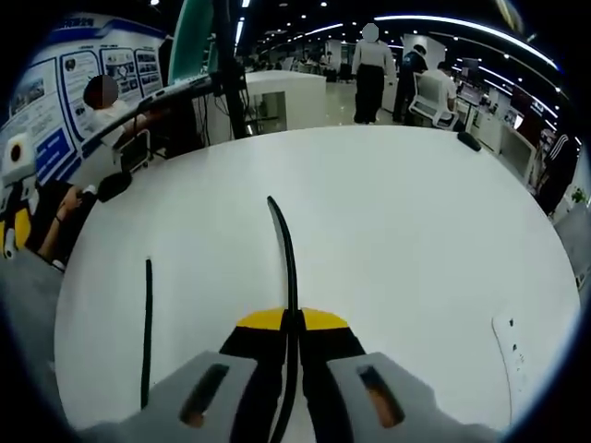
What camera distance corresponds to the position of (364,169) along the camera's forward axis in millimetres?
265

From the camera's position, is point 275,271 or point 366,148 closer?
point 275,271

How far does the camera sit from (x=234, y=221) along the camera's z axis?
0.203 metres

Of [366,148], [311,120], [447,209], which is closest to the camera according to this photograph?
[447,209]

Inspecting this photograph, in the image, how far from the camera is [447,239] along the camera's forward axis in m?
0.173

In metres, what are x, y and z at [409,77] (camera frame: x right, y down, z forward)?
(1.666, -2.130, 1.873)

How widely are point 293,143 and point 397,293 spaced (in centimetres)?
29.1

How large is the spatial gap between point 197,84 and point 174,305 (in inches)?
12.79

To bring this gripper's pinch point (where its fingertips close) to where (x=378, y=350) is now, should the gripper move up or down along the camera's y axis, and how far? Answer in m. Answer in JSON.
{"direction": "down", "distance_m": 0.031}

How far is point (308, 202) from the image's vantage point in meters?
0.219

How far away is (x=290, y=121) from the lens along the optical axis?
160.4 cm

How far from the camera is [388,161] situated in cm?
28.3

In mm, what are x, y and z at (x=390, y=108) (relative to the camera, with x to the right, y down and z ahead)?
(1777, -2148, 2891)

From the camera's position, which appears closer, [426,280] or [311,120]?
[426,280]

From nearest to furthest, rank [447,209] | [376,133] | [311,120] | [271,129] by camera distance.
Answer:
[447,209], [376,133], [311,120], [271,129]

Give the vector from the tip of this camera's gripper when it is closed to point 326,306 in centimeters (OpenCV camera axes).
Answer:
(1.9, 0.3, 1.2)

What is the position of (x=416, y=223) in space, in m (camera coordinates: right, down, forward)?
(0.138, 0.002, 0.191)

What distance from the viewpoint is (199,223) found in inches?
7.95

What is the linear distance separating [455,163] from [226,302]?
18.62 inches

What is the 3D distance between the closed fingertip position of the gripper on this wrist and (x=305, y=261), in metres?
0.050

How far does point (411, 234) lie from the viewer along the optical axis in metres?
0.181

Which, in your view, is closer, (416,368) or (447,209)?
(416,368)

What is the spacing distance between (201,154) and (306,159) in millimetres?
201

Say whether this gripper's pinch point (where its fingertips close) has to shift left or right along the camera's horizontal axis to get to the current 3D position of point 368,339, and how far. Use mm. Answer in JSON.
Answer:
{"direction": "right", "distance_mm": 50}

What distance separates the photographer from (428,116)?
1.536 m

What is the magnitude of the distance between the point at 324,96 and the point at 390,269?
5.771ft

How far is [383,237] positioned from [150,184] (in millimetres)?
370
